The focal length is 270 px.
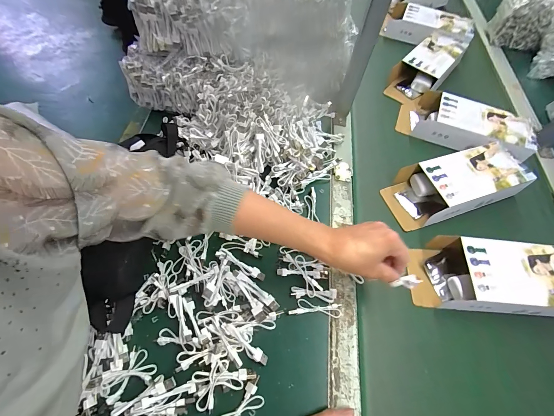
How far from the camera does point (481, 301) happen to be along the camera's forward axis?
1.257ft

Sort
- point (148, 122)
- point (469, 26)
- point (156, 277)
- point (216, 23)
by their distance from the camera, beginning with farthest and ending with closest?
1. point (469, 26)
2. point (148, 122)
3. point (216, 23)
4. point (156, 277)

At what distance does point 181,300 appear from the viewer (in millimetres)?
380

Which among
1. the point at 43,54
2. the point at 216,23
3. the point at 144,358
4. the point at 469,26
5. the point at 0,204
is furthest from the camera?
the point at 43,54

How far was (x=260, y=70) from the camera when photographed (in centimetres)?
50.1

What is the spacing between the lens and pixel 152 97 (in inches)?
21.60

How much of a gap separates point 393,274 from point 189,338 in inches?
10.87

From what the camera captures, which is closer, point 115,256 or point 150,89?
point 115,256

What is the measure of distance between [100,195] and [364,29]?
46.9 centimetres

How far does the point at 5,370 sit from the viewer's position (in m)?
0.194

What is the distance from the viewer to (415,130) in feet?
1.907

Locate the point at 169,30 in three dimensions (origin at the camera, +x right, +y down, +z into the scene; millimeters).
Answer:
(-200, -328, 498)

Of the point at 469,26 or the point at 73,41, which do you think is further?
the point at 73,41

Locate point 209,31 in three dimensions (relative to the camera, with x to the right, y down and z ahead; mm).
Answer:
(-120, -316, 482)

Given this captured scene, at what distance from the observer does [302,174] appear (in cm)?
48.1

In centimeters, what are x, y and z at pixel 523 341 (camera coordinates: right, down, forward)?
(37.9, 20.6, 41.4)

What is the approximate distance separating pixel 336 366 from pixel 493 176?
1.395 feet

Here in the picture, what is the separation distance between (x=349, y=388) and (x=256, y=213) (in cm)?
26.6

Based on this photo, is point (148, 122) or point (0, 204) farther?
point (148, 122)

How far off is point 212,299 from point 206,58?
0.438 m

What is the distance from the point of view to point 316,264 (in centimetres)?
42.5

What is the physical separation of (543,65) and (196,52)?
2.892 feet

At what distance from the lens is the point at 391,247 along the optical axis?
0.318 meters
